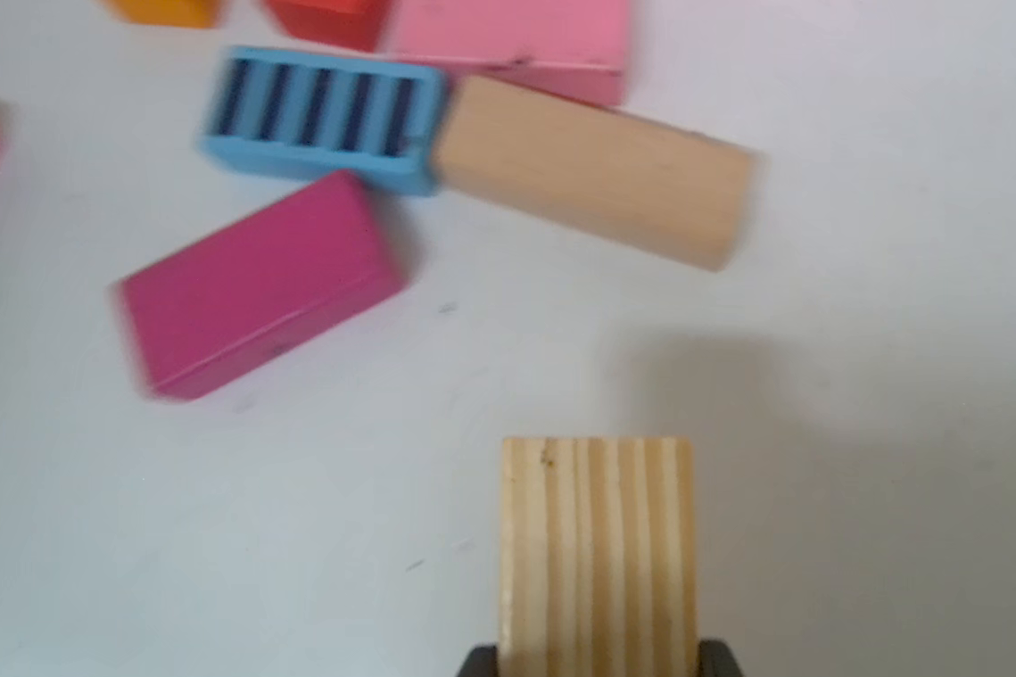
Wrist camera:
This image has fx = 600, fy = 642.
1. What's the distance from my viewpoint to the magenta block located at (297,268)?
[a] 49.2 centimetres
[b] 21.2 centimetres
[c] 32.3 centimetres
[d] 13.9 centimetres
d
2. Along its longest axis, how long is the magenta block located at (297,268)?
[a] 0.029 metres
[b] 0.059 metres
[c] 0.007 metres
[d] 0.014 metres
b
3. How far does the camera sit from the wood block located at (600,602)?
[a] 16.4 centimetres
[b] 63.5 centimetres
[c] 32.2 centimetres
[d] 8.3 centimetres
d
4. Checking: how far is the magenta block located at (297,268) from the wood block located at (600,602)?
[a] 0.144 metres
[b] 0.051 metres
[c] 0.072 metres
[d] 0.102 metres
d
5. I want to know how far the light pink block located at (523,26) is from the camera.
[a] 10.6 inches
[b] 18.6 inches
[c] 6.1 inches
c
